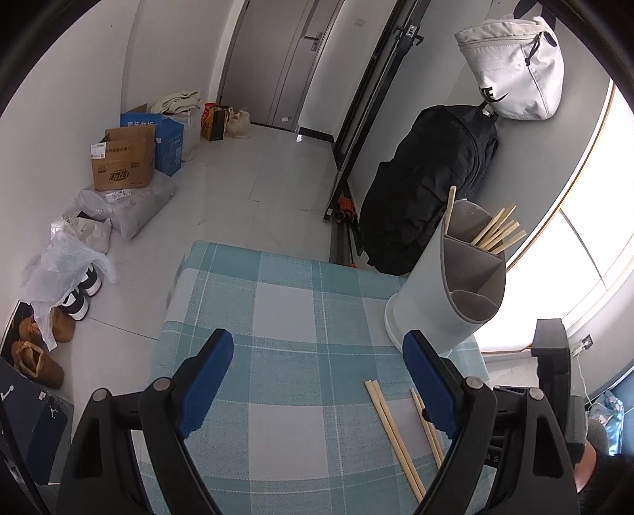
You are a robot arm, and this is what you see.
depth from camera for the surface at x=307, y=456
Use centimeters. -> ~17.1 centimeters
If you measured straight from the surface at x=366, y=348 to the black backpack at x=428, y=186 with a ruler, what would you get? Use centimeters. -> ~34.4 centimeters
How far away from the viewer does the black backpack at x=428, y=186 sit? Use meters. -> ~0.431 meters
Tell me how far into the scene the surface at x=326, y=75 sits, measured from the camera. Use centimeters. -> ~170.5 centimeters
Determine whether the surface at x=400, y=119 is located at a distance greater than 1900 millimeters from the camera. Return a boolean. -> false
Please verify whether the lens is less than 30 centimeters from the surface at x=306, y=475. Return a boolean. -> true
